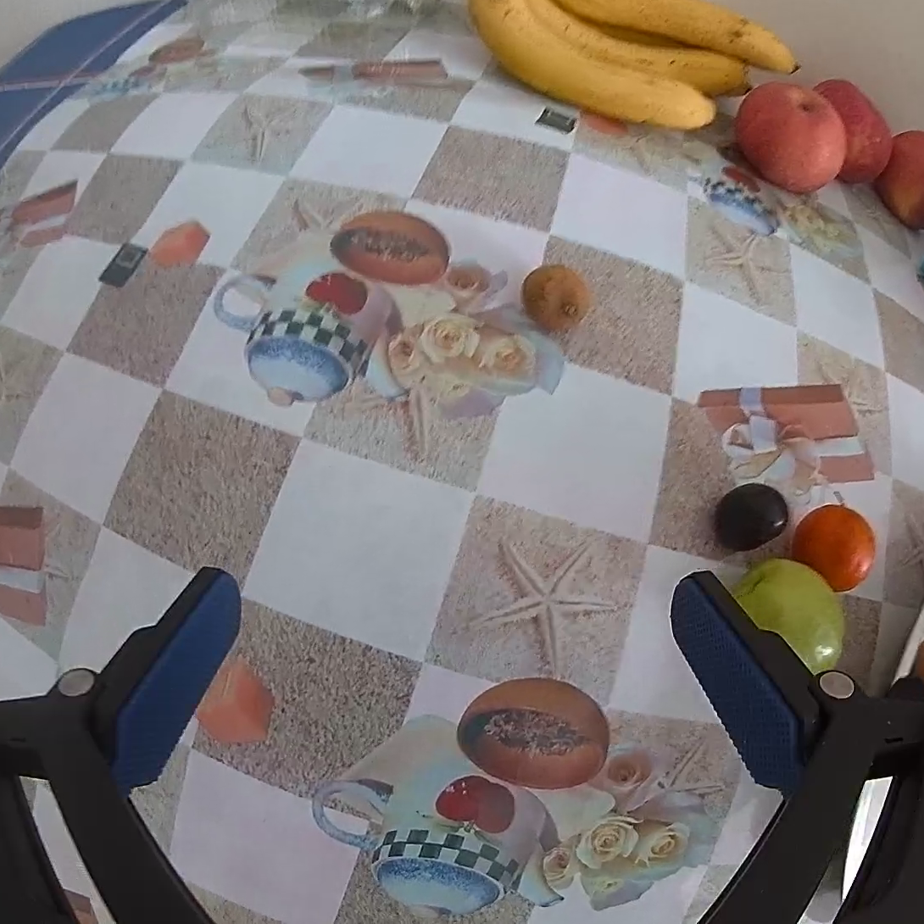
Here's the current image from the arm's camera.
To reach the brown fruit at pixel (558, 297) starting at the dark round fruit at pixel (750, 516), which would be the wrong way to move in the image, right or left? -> right
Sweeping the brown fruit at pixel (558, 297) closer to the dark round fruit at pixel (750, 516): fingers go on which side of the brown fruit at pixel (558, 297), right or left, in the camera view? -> left
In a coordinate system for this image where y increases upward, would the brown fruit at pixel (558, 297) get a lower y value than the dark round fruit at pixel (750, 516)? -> no
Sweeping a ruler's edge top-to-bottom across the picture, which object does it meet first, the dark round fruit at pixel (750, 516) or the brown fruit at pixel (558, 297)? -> the brown fruit
